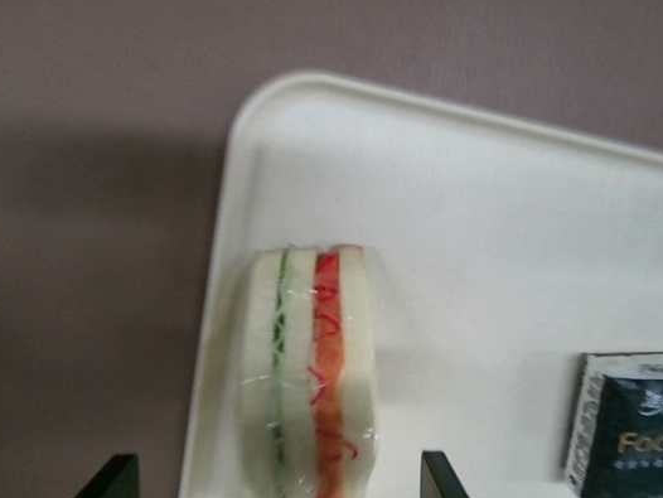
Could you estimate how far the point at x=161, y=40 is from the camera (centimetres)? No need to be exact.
20
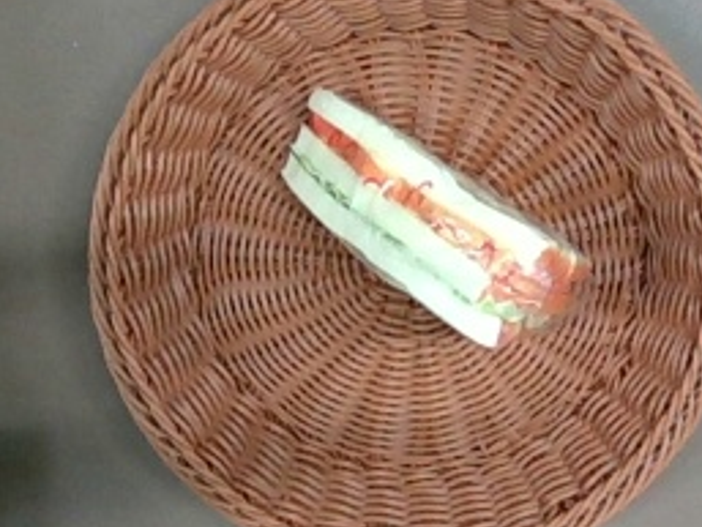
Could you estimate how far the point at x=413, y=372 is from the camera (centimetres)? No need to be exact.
52
